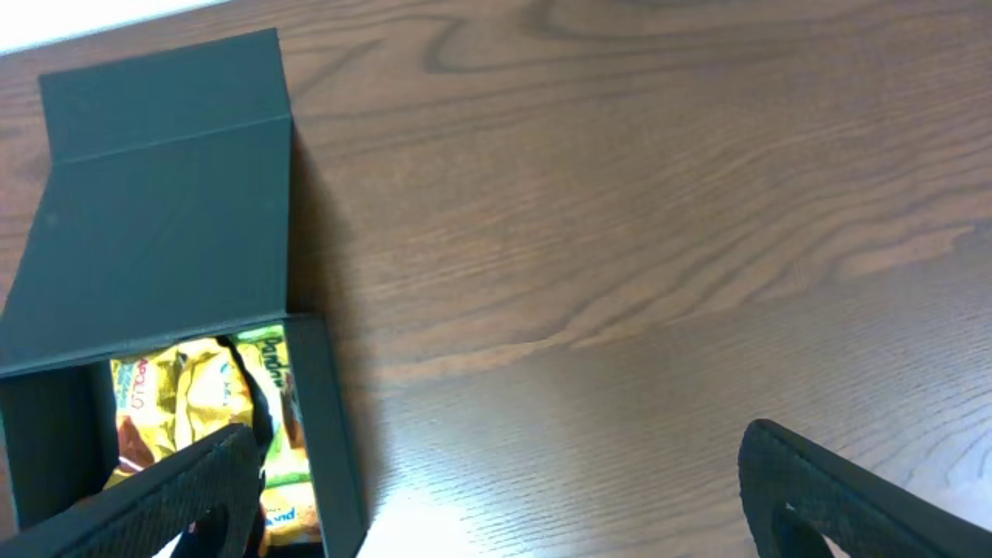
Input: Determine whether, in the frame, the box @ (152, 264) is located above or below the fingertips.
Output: above
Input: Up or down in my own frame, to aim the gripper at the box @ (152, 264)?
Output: down
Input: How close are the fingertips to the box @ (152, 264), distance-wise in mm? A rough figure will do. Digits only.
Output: 355
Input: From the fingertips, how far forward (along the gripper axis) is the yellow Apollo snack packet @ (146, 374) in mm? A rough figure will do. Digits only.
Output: 234
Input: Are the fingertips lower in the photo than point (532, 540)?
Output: no
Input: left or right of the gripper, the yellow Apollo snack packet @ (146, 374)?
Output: left
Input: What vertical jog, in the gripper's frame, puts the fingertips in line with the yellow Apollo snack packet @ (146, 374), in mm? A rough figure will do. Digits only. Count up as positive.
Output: -149
